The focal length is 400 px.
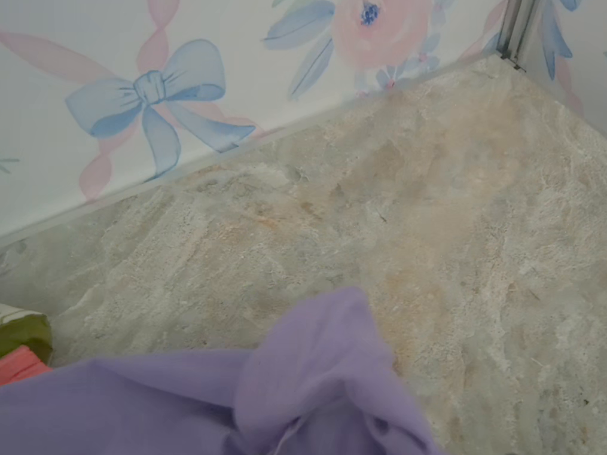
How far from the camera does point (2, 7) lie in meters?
0.35

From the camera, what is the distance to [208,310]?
0.37 metres

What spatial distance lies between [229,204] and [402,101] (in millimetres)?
250

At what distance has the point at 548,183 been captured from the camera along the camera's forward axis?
1.339ft

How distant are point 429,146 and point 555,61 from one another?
0.28 metres

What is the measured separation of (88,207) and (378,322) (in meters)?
0.32

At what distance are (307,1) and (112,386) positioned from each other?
37.7 cm

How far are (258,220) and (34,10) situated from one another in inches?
8.81

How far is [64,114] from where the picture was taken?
0.42 meters

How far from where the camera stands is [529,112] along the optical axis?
47.9 centimetres

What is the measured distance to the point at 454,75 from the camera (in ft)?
1.76

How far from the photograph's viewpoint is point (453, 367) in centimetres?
30.8

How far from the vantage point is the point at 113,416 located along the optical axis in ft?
0.91

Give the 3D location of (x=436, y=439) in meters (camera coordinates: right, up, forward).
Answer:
(0.100, -0.148, 0.280)

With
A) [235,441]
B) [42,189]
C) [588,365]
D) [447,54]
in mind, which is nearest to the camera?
[235,441]

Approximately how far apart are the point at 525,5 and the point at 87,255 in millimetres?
618

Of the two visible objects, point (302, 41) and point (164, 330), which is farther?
point (302, 41)

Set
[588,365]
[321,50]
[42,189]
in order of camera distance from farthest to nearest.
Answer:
1. [321,50]
2. [42,189]
3. [588,365]

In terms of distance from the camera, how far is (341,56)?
50.0 centimetres

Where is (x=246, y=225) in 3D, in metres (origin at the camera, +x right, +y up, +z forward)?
(-0.052, 0.001, 0.418)

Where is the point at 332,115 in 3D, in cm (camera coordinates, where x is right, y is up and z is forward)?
(4.0, 12.9, 50.7)

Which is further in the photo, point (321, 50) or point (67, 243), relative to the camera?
point (321, 50)

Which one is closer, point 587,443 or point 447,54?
point 587,443
